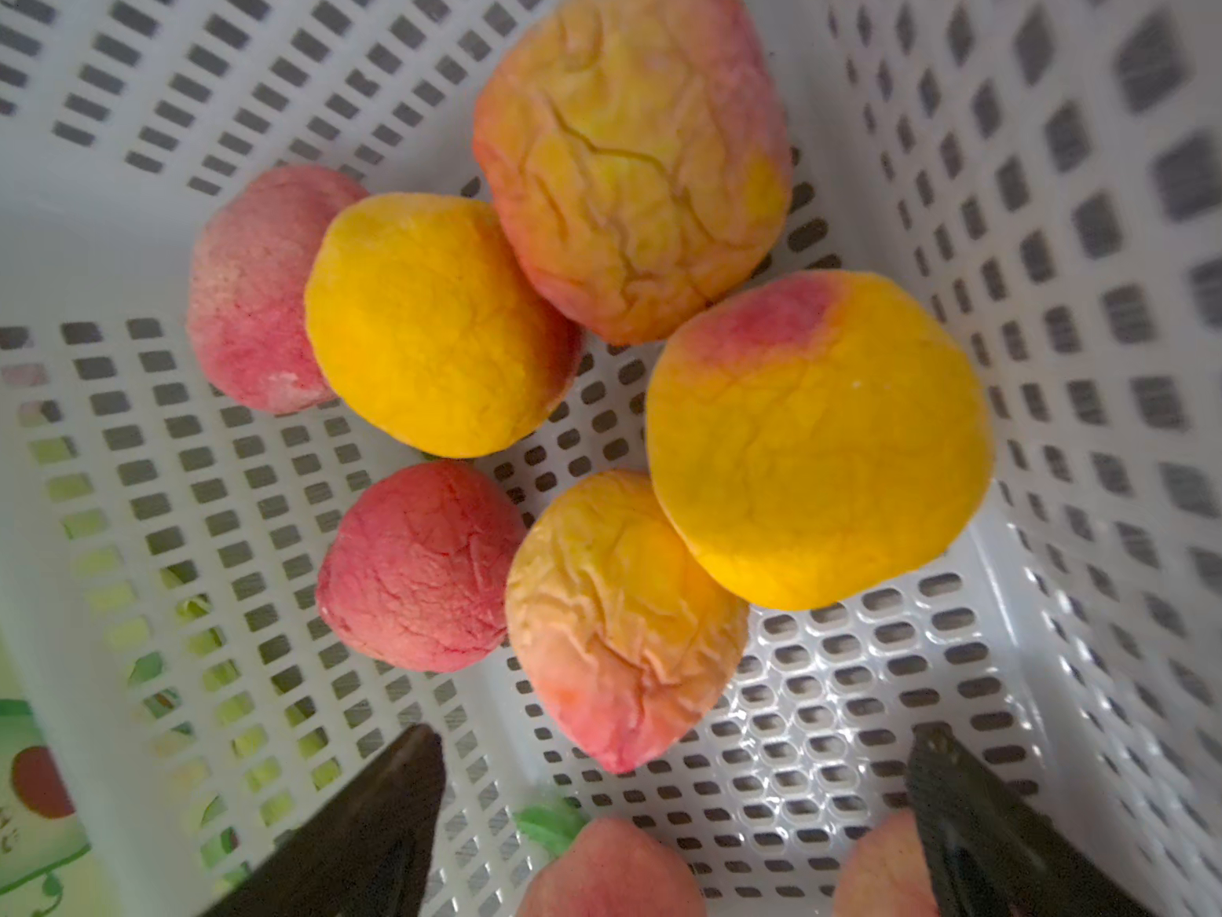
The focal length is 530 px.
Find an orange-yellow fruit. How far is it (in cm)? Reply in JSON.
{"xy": [820, 423], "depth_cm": 8.7}
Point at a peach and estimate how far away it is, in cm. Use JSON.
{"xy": [631, 145], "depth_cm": 9.0}
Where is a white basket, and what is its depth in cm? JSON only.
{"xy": [1154, 172], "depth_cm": 5.1}
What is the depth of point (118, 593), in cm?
15.0
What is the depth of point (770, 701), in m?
0.17
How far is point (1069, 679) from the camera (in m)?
0.12
